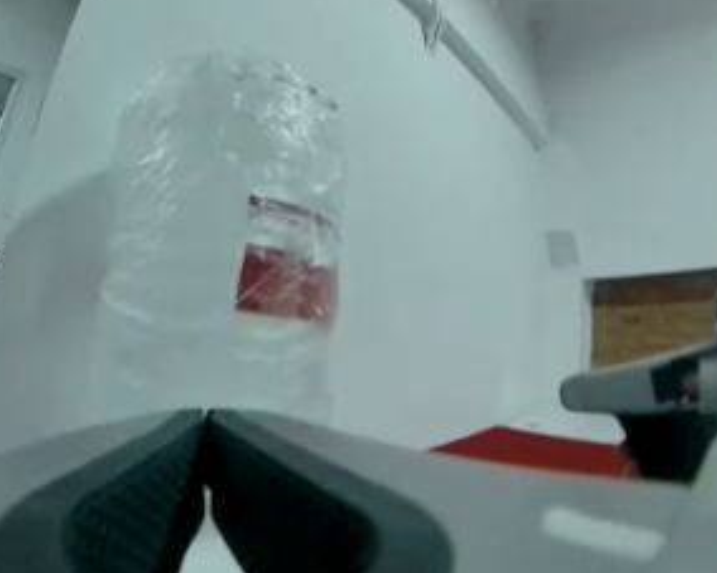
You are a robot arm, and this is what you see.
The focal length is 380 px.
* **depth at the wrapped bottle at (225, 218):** 29.3 centimetres
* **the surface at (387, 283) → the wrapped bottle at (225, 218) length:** 66.7 centimetres
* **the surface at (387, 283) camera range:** 93.6 centimetres
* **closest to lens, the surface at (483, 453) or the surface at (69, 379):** the surface at (69, 379)
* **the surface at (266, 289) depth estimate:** 30.6 centimetres
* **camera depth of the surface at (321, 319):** 35.2 centimetres
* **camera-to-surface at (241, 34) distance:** 60.8 centimetres
